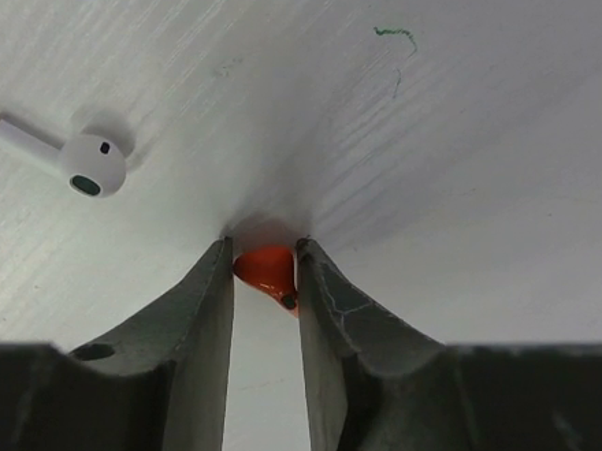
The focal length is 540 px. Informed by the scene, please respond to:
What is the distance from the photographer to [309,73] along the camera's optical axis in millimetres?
118

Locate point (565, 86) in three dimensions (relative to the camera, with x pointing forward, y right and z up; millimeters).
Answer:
(126, 62, 33)

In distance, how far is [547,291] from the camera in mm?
174

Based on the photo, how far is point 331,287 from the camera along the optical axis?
0.107m

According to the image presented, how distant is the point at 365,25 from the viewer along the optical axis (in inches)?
4.41

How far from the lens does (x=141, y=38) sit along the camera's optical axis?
0.109 meters

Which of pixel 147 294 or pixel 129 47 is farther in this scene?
pixel 147 294

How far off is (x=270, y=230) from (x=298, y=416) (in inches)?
3.76

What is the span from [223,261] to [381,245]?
0.050 meters

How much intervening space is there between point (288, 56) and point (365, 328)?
6.2cm

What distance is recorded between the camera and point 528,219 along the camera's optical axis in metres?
0.153

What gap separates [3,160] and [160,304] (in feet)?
0.206

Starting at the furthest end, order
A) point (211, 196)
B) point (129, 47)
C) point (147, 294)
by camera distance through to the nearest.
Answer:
point (147, 294) → point (211, 196) → point (129, 47)

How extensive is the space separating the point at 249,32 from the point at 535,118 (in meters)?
0.073

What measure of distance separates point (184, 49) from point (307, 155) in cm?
3.9

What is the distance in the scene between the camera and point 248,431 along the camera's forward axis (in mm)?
214

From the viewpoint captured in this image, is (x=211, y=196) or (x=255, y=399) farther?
(x=255, y=399)

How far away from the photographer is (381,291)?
0.549ft

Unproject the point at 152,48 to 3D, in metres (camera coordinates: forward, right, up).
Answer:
(0.111, -0.032, 0.038)

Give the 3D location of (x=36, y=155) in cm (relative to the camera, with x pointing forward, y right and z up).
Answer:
(11.9, -6.1, 1.6)

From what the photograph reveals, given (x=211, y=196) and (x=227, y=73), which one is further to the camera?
(x=211, y=196)

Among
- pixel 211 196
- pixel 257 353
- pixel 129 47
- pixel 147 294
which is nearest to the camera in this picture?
pixel 129 47

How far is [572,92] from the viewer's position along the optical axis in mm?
128
